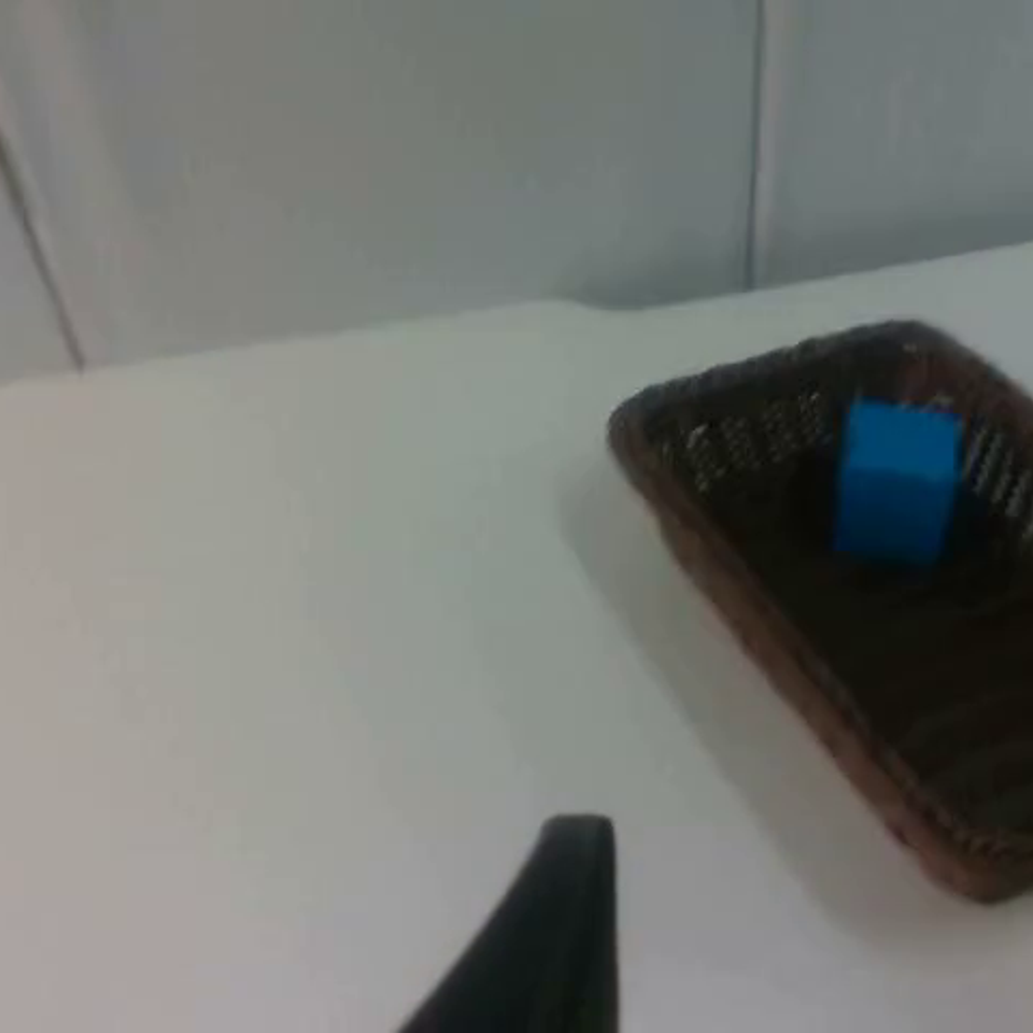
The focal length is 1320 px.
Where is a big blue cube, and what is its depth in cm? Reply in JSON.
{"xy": [898, 480], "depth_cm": 57.4}
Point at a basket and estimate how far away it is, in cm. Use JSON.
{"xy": [816, 696], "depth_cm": 48.9}
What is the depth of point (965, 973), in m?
0.468
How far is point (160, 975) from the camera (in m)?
0.466
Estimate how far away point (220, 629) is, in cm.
59.2
